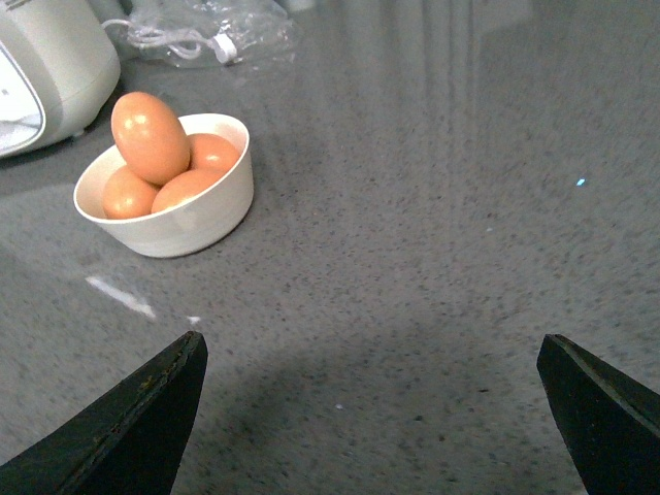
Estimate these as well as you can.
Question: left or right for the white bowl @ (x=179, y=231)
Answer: Left.

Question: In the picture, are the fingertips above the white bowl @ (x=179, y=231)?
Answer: No.

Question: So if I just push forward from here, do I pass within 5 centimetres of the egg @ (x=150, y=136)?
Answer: No.

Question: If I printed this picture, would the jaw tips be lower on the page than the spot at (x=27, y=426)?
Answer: No.

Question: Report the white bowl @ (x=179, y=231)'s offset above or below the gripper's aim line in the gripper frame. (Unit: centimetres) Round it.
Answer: 4 centimetres down.

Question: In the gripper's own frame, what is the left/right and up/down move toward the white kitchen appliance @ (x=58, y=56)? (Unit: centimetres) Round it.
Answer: 26 centimetres left, 4 centimetres up.

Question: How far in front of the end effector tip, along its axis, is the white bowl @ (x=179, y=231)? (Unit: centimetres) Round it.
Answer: 14 centimetres.

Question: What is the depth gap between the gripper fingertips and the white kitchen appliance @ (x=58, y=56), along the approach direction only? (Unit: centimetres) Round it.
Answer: 34 centimetres.

